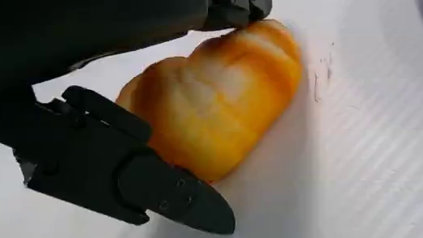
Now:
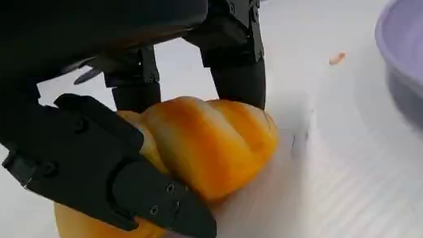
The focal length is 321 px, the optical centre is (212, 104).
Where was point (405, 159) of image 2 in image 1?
out of view
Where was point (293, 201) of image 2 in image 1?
[319, 145]
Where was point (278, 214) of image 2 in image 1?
[306, 160]
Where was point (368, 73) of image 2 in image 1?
out of view
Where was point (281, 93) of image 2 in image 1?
[299, 25]
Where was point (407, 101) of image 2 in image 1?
out of view
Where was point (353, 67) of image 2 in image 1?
out of view
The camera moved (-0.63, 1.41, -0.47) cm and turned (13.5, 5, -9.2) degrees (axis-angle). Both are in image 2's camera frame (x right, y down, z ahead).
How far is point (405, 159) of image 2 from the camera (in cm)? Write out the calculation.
Same point in image 1: out of view, so can't triangulate
Estimated depth ≈ 13.0 cm
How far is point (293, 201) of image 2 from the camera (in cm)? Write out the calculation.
Same point in image 1: (319, 145)
Lens distortion: small
Corrected for the turn = (319, 145) rotated by (-13.5, -5, 9.2) degrees = (280, 239)
Shift in y = 239 - 201 = 38 px
Pixels from centre = 239 - 104 = 135 px
Depth = (focal length · move down - pixels from centre · move ahead) / shift = (321 · 1.41 - 135 · (-0.47)) / 38 = (452.61 - (-63.45)) / 38 = 516.06 / 38 = 13.6 cm
